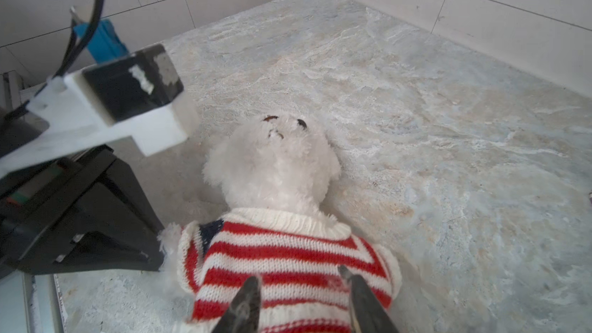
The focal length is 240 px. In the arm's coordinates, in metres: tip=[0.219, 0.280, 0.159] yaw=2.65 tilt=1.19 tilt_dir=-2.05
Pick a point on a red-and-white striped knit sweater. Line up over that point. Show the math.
Red-and-white striped knit sweater: pixel (289, 248)
Going straight down, the gripper lands at: (298, 318)
Gap right in the picture ≈ -0.007 m
Gap up in the picture ≈ 0.039 m
Picture right, in the arm's axes = (cos(yaw), sin(yaw)) = (cos(2.65), sin(2.65)) = (-0.882, 0.472)
Picture up, in the arm's axes = (-sin(yaw), cos(yaw)) = (-0.472, -0.882)
Move = gap right × picture right + gap up × picture up = -0.007 × (-0.882, 0.472) + 0.039 × (-0.472, -0.882) = (-0.012, -0.038) m
Goal = tip + move = (0.219, 0.280) + (-0.012, -0.038) = (0.207, 0.242) m
Distance to move = √((-0.012)² + (-0.038)²) = 0.040 m
Lined up before the move (within 0.02 m)? 0.040 ≥ 0.02, so no
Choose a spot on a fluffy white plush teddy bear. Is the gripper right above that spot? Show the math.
Fluffy white plush teddy bear: pixel (273, 166)
Going straight down, the gripper lands at: (298, 318)
Gap right in the picture ≈ -0.023 m
Gap up in the picture ≈ 0.104 m
Picture right, in the arm's axes = (cos(yaw), sin(yaw)) = (cos(2.65), sin(2.65)) = (-0.882, 0.472)
Picture up, in the arm's axes = (-sin(yaw), cos(yaw)) = (-0.472, -0.882)
Move = gap right × picture right + gap up × picture up = -0.023 × (-0.882, 0.472) + 0.104 × (-0.472, -0.882) = (-0.029, -0.103) m
Goal = tip + move = (0.219, 0.280) + (-0.029, -0.103) = (0.190, 0.177) m
Distance to move = √((-0.029)² + (-0.103)²) = 0.107 m
Lined up (within 0.02 m)? 0.107 ≥ 0.02, so no
